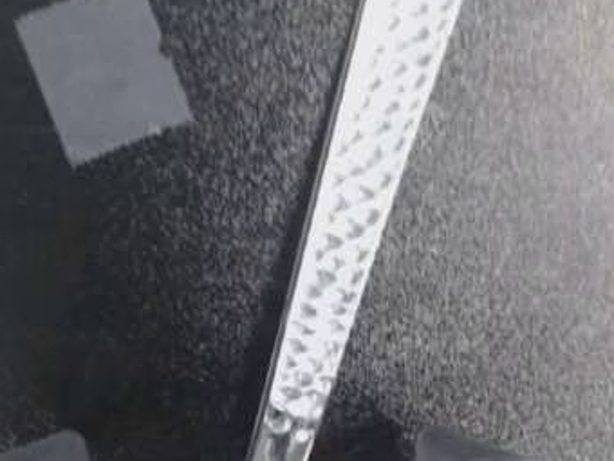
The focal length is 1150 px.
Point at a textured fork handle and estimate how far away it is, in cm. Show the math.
Pixel: (407, 13)
Edges: (317, 179), (391, 204)
Apparent size = √((391 - 317)² + (204 - 179)²) = 78 px
Real size ≈ 1.1 cm
Depth = focal length × real size / apparent size = 1150 × 1.1 / 78 = 16.2 cm
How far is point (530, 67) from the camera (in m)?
0.160
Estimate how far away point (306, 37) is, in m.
0.158
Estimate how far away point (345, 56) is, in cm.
15.9
